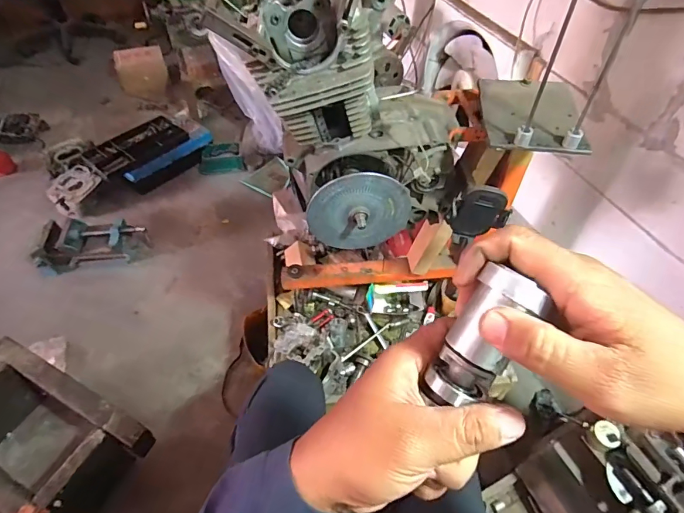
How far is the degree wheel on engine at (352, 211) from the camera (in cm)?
62.3
